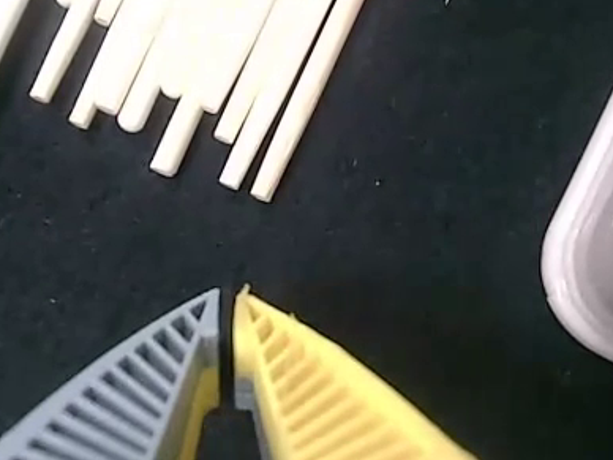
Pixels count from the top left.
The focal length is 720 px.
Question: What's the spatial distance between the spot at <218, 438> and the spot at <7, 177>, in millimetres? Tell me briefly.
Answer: About 73 millimeters.

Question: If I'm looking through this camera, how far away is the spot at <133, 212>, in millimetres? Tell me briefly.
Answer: 155 millimeters or so.

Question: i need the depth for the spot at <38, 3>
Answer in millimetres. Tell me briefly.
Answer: That's 162 millimeters.

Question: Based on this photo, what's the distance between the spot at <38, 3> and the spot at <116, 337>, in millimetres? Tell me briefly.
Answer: That's roughly 79 millimeters.

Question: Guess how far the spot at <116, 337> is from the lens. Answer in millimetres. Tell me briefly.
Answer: 150 millimeters.

